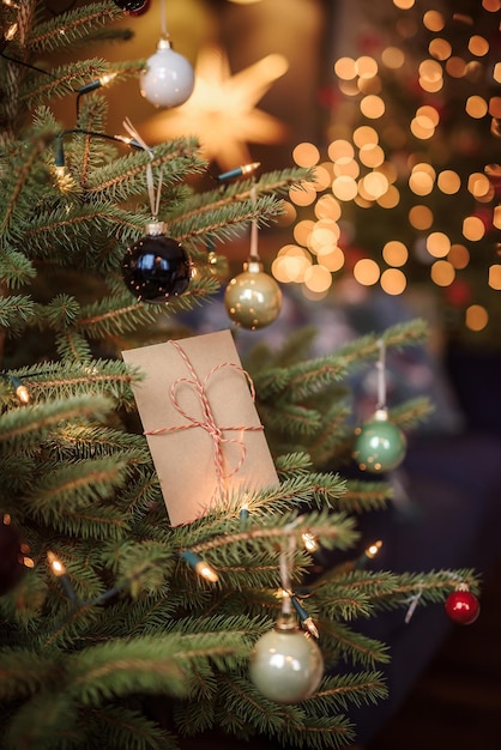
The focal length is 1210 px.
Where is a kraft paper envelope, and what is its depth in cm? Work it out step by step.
Pixel: (199, 424)
Edge pixels: (180, 340), (221, 503)
Span in the image = √((221 - 180)² + (503 - 340)²) = 168 px
Real span ≈ 15.3 cm
Distance from the camera = focal length × real span / span in the image = 1210 × 15.3 / 168 = 110.2 cm
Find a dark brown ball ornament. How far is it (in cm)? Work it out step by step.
Pixel: (156, 266)
Edge pixels: (155, 222), (158, 302)
Span in the image = √((158 - 155)² + (302 - 222)²) = 80 px
Real span ≈ 7.0 cm
Distance from the camera = focal length × real span / span in the image = 1210 × 7.0 / 80 = 105.9 cm
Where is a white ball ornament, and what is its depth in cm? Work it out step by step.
Pixel: (287, 664)
Edge pixels: (282, 618), (289, 702)
Span in the image = √((289 - 282)² + (702 - 618)²) = 84 px
Real span ≈ 6.7 cm
Distance from the camera = focal length × real span / span in the image = 1210 × 6.7 / 84 = 96.5 cm
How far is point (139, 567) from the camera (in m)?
0.937
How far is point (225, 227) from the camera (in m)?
1.127
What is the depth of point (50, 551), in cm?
102.9
